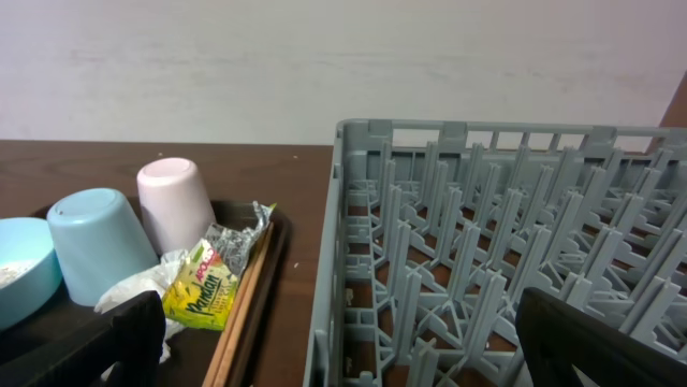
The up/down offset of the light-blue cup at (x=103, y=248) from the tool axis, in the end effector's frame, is 0.088 m down.
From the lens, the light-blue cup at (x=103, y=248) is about 0.281 m away.
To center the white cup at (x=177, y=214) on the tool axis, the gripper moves 0.159 m to the left and 0.088 m down.
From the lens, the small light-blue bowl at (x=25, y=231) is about 0.327 m away.
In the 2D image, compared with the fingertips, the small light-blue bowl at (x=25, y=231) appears higher.
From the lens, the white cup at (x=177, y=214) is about 0.335 m away.
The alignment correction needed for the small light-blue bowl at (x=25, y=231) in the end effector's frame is 0.301 m to the left and 0.099 m down.
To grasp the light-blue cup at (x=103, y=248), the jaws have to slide left.
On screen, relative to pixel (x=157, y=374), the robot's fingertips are higher.
